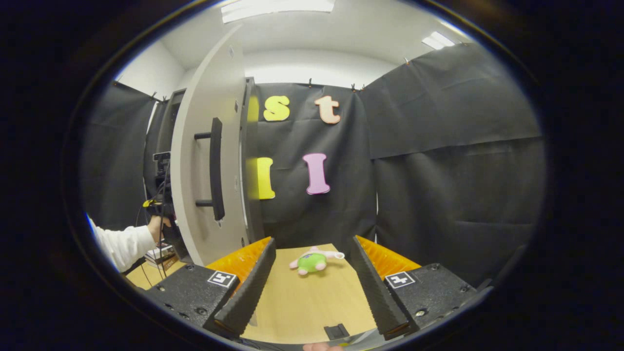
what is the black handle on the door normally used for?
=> it's for gripping the door to pull it open or push it shut.
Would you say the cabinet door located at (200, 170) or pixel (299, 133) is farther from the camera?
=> pixel (299, 133)
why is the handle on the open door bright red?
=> it's not red, it's black.
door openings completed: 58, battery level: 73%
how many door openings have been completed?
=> 58 door openings have been completed.
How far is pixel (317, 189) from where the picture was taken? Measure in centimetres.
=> approximately 97.0 cm
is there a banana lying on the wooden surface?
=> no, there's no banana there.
